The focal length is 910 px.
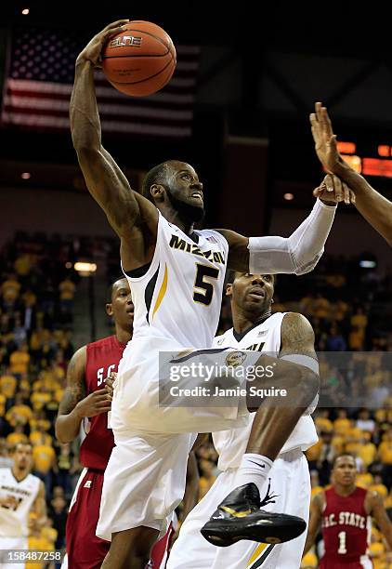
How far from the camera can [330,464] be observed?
12727 millimetres

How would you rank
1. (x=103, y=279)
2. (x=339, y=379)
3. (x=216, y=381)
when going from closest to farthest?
(x=216, y=381) → (x=339, y=379) → (x=103, y=279)

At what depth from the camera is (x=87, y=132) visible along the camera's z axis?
14.2ft

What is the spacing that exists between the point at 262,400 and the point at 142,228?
3.54 ft

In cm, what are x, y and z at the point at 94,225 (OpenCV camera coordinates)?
(-239, -139, 2131)

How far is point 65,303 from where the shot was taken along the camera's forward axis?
17531 millimetres

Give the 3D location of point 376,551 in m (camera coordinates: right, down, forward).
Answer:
(2.16, 3.19, 10.84)

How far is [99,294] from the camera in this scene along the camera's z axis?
61.1 ft

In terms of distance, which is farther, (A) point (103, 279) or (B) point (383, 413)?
(A) point (103, 279)

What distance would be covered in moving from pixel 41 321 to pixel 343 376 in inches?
222

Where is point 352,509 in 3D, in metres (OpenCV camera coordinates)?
(1.47, 2.11, 8.53)

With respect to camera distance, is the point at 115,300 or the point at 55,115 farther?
the point at 55,115

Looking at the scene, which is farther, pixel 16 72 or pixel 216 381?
pixel 16 72

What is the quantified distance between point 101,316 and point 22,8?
5.98 metres

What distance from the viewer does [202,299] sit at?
4.48 meters

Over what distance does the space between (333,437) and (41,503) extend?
5883 mm

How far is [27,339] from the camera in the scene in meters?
15.9

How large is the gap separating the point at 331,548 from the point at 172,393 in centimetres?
506

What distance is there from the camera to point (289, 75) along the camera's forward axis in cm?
1845

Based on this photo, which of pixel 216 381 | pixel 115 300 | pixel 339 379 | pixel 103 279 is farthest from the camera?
pixel 103 279

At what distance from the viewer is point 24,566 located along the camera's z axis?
715 cm

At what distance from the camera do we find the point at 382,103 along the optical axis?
18.6 meters

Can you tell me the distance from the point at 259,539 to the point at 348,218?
18.4m
